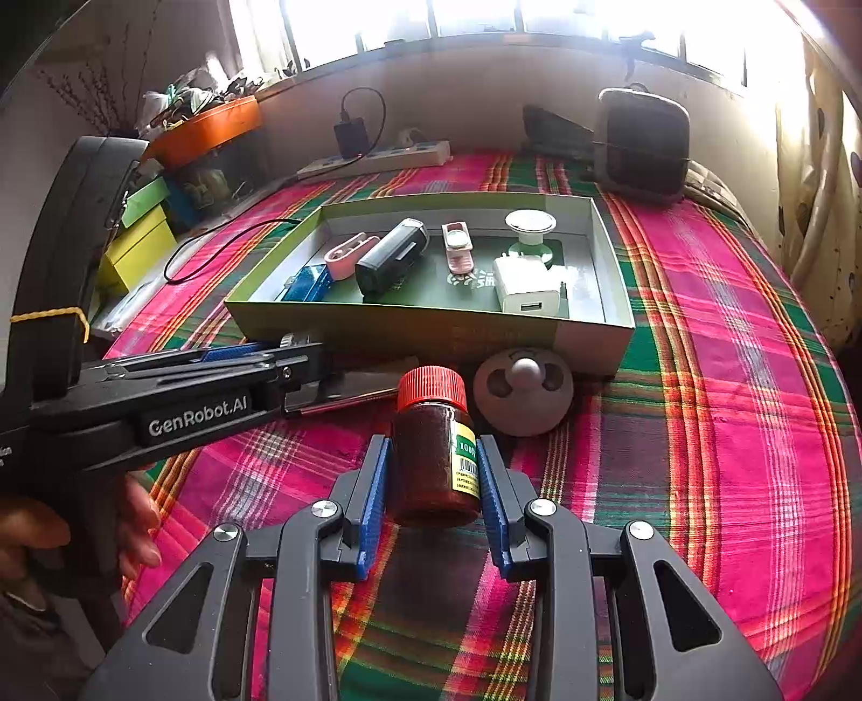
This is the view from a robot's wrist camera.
Question: To push the box seen at (614,270) off the nearer of the photo's left and right edges, which side of it do I poke, left or right?
Answer: Left

Question: If a curtain were drawn across the photo starting from the right edge, would the box seen at (614,270) be hidden before the centre is?
Answer: Yes

